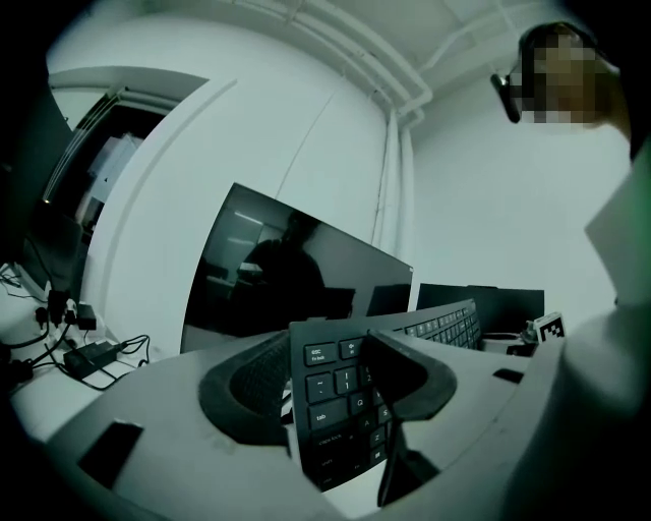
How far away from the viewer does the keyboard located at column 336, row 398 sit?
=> The keyboard located at column 336, row 398 appears at a camera distance of 2.9 inches.
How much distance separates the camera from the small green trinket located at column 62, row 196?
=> The camera can't see the small green trinket from here.
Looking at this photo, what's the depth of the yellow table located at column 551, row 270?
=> There isn't a yellow table in this view.
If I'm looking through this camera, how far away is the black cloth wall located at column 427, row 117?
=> I can't find the black cloth wall in this picture.
